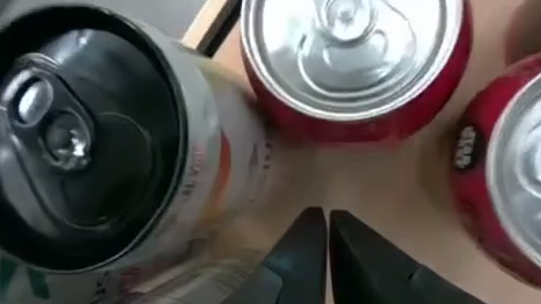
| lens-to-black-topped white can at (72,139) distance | 9 cm |
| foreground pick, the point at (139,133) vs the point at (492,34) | the point at (139,133) |
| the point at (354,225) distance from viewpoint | 9 cm |
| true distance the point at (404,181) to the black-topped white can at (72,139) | 17 cm |
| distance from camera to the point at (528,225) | 9 cm |
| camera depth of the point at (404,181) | 22 cm |
